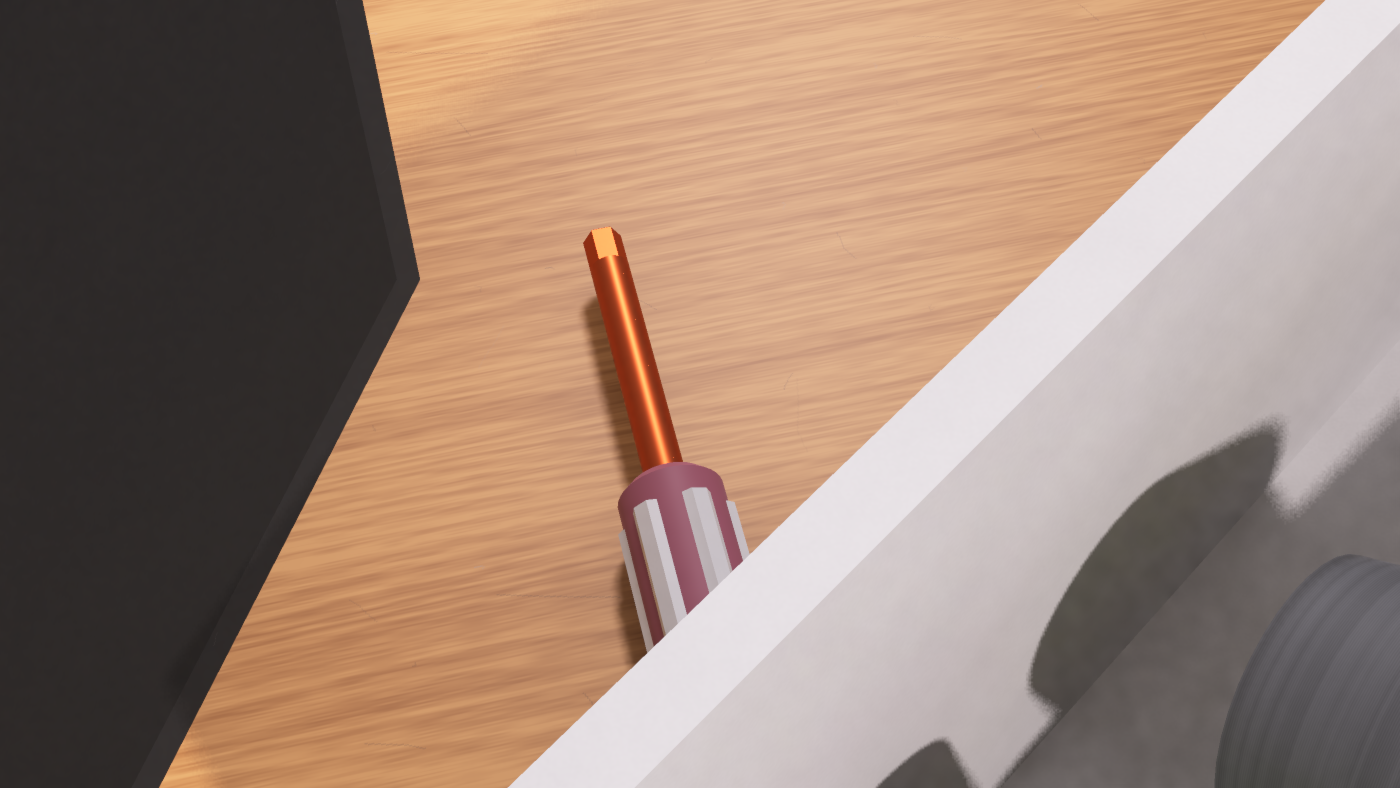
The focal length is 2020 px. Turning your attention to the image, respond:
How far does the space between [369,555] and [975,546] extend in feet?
0.655

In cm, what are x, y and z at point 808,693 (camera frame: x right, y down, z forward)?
(1.5, 4.2, 28.1)

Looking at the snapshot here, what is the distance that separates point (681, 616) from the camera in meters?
0.426

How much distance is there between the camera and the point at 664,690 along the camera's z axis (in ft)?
0.835

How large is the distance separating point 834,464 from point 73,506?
0.229 metres

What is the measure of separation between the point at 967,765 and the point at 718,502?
8.9 cm

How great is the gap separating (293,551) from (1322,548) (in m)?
0.235

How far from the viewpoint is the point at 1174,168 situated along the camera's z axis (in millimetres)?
304

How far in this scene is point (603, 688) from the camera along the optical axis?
1.456 feet

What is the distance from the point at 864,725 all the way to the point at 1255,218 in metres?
0.101

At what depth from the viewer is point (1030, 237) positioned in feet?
1.693

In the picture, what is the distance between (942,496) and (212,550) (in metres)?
0.126

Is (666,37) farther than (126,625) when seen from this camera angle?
Yes

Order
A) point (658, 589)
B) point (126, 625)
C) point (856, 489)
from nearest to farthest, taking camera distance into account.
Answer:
point (856, 489), point (126, 625), point (658, 589)

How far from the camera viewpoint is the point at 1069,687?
16.59 inches

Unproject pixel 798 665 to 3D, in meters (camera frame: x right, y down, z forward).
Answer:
(0.013, 0.036, 0.270)

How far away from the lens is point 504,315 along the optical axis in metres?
0.504

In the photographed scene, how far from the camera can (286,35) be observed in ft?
1.015

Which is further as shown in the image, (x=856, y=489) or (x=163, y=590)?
(x=163, y=590)

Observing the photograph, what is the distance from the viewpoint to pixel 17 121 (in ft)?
0.798

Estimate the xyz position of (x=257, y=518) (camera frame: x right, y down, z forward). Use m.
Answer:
(-0.076, 0.021, 0.345)

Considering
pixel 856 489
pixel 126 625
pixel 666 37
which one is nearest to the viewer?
pixel 856 489
